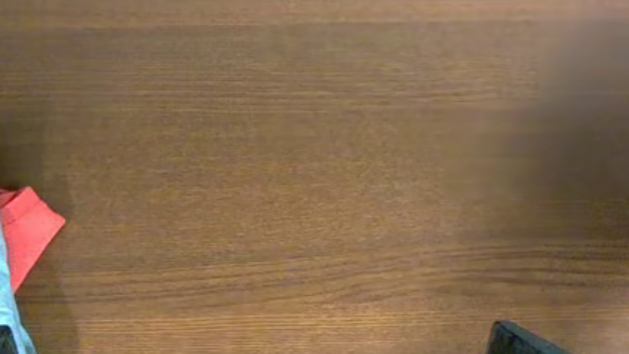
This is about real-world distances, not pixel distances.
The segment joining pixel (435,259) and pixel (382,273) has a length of 4 cm.
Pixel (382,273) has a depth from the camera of 38 cm.
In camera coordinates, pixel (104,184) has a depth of 38 cm.
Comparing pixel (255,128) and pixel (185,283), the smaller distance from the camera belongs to pixel (185,283).
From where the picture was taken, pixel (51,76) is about 42 cm away.
